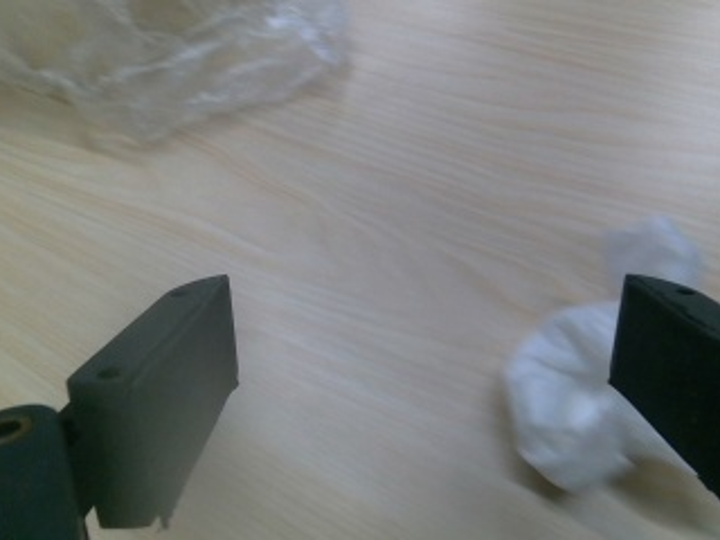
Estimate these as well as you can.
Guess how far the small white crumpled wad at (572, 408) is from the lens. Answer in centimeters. 13.5cm
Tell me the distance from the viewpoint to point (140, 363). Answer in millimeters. 69mm
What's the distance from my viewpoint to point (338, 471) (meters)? 0.153m
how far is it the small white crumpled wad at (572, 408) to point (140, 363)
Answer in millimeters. 115mm
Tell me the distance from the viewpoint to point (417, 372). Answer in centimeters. 16.9cm
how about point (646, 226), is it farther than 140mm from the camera yep
